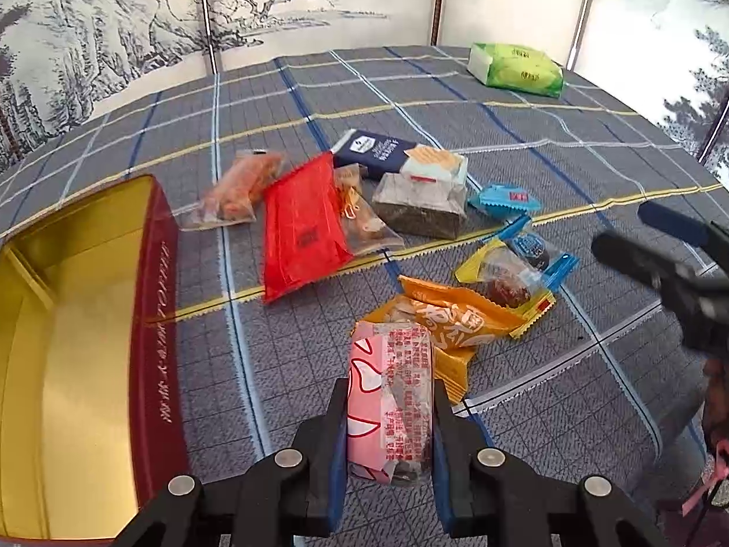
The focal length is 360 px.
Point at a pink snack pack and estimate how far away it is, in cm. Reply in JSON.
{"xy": [391, 356], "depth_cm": 10.5}
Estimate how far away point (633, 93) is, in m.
0.746
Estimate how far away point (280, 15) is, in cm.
52.4
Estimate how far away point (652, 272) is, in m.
0.126
